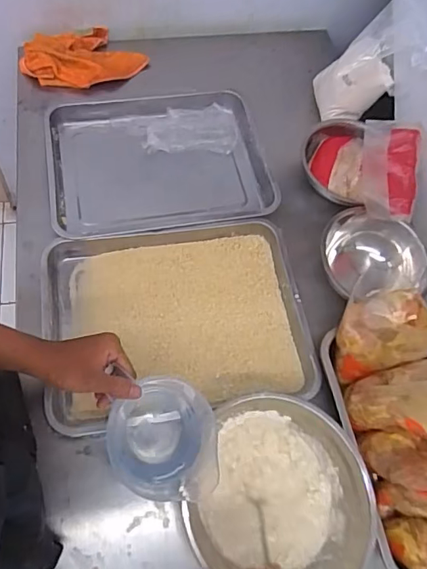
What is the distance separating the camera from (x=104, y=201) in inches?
33.91

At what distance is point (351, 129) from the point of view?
88.9 centimetres

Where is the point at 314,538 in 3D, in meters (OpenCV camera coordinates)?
(0.122, 0.313, 0.708)

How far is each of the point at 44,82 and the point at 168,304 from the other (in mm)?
533

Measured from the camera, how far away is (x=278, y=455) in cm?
73.4

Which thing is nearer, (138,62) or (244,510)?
(244,510)

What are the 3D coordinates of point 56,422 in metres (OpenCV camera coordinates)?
(-0.215, 0.178, 0.665)

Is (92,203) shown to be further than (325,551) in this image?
Yes

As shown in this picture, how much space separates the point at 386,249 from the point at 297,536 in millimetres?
436

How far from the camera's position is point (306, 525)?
2.333ft

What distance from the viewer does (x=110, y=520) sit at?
2.217 feet

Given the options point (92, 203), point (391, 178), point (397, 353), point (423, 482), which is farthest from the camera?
point (92, 203)

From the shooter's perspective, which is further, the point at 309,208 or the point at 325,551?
the point at 309,208

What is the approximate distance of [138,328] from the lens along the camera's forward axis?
0.754 meters

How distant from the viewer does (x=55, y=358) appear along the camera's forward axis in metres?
0.546

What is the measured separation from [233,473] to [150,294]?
27.2 centimetres

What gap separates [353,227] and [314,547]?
45.6 centimetres

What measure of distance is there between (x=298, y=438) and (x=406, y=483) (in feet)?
0.462

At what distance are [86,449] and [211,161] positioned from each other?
1.734 feet

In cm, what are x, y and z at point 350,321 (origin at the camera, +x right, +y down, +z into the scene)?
(18.2, 4.1, 71.0)

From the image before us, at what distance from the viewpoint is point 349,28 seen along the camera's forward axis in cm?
104.5

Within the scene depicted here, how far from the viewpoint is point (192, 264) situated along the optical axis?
2.616 feet

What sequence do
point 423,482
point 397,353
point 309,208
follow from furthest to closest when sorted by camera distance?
point 309,208 → point 397,353 → point 423,482
